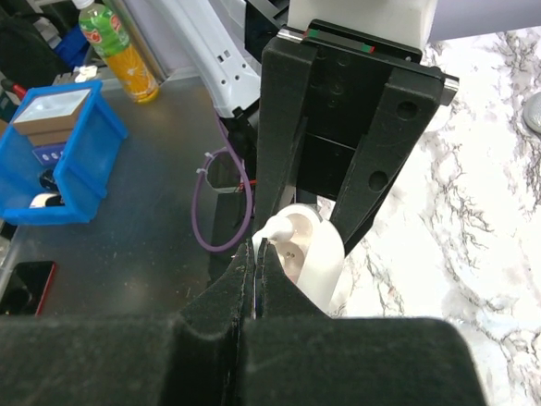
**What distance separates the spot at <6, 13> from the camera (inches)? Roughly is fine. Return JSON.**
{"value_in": 90}

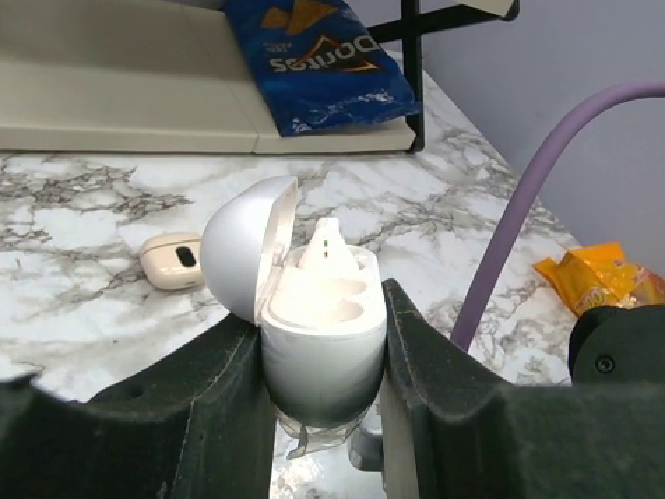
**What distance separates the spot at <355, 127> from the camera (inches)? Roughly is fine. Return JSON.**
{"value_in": 25}

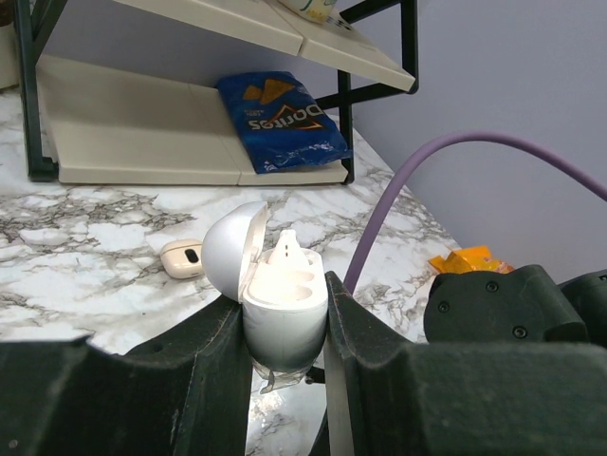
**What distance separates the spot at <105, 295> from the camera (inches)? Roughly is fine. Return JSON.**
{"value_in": 14}

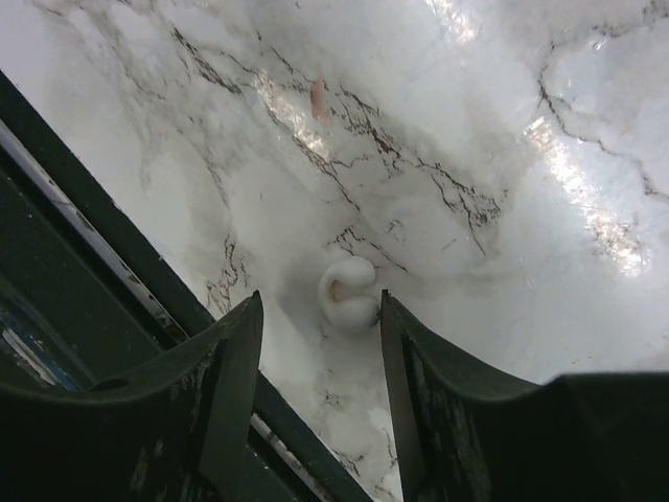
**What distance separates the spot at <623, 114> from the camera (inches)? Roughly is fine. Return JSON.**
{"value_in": 5}

